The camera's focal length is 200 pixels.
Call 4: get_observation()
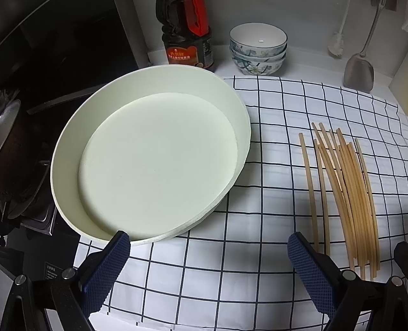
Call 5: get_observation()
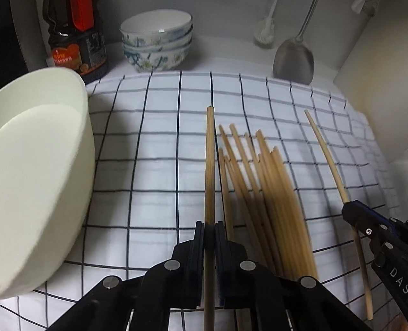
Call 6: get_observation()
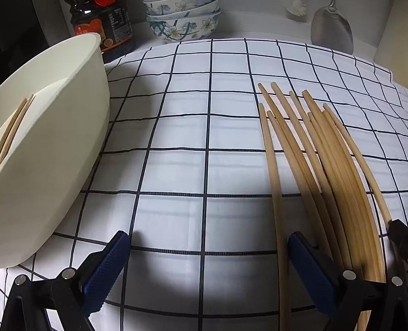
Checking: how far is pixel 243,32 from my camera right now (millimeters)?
321 mm
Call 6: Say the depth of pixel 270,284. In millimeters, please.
96 mm
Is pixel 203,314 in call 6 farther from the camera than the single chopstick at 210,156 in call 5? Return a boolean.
False
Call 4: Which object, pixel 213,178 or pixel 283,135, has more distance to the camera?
Pixel 283,135
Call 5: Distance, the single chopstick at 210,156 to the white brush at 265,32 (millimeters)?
334 mm
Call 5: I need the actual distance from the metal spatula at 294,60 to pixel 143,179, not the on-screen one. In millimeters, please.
324 mm
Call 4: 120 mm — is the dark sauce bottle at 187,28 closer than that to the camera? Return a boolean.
False
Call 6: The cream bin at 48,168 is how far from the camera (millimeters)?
87 mm
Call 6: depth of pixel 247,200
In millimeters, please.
129 mm
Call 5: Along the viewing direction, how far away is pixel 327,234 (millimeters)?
191 mm
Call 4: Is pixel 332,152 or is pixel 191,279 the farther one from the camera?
Pixel 332,152
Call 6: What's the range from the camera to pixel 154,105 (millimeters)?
189 mm
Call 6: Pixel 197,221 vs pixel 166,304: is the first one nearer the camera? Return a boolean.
False
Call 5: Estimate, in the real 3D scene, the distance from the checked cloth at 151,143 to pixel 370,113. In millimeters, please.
464 mm
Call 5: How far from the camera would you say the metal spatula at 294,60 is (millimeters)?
297 mm
